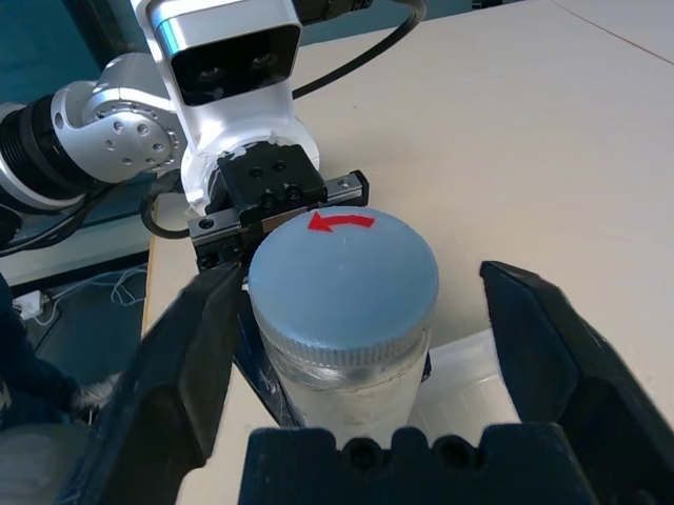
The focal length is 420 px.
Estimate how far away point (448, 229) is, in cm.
34.5
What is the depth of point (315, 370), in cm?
10.5
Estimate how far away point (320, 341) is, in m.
0.098
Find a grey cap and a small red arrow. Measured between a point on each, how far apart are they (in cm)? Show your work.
Grey cap: pixel (342, 279), depth ~ 11.0 cm
Small red arrow: pixel (319, 223), depth ~ 12.5 cm
Difference in the image plane ~ 1.7 cm
Depth difference = 12.5 - 11.0 = 1.5 cm
Distance = sqrt(difference in the image plane**2 + depth difference**2) = sqrt(1.7**2 + 1.5**2) = 2.3 cm
